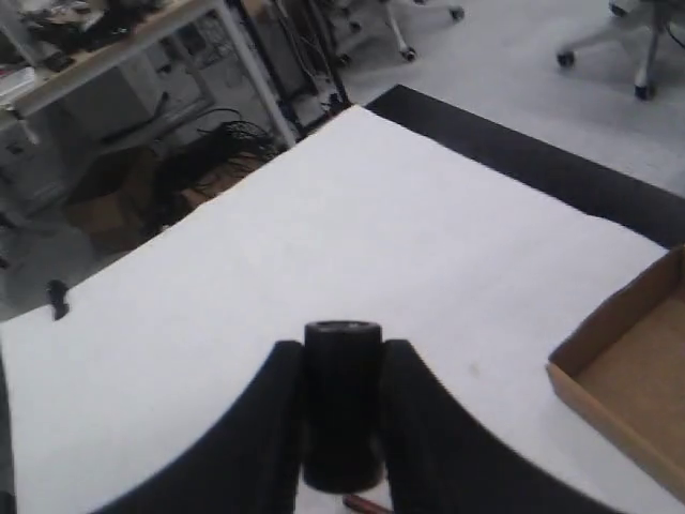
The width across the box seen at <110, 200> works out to 30.4 centimeters.
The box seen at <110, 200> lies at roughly 194.2 centimeters from the camera.
